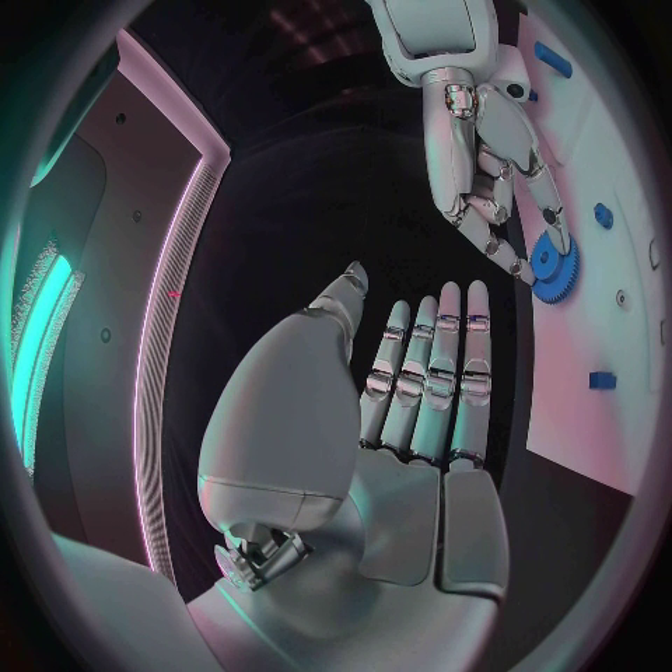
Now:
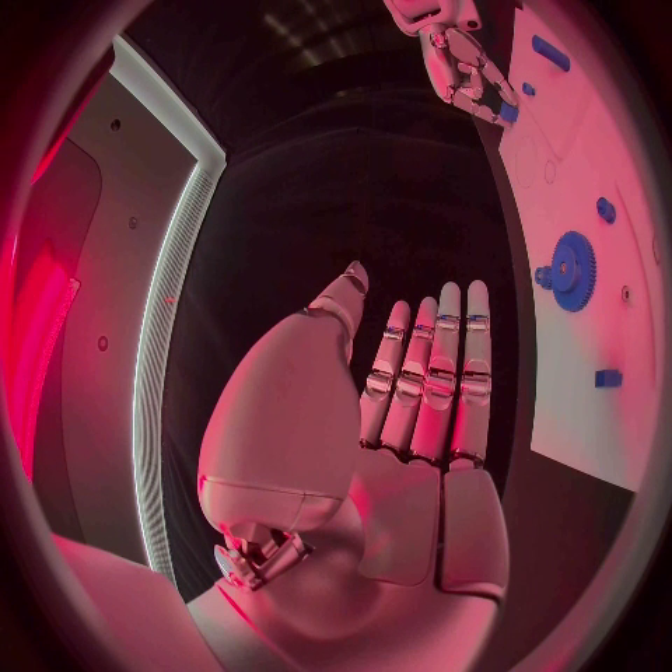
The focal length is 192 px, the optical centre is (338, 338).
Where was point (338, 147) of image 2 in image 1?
[341, 145]
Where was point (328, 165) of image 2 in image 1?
[331, 163]
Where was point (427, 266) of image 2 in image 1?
[428, 266]
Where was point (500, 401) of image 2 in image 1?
[499, 401]
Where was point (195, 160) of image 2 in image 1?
[199, 155]
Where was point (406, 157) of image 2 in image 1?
[409, 157]
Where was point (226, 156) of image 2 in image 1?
[230, 151]
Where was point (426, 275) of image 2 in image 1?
[426, 274]
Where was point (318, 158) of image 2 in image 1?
[322, 156]
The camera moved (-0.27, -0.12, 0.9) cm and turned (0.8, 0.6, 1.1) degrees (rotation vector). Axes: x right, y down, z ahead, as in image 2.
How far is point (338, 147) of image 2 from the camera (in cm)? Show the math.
Same point in image 1: (341, 145)
Lens distortion: small
Corrected for the turn = (341, 145) rotated by (-0.8, -0.6, -1.1) degrees = (335, 150)
Disparity in x = 335 − 338 = -3 px, too small to triangulate
Estimated depth ≈ 64.5 cm
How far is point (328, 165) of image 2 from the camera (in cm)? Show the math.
Same point in image 1: (331, 163)
Lens distortion: too large to triangulate
Estimated depth ≈ 63.9 cm
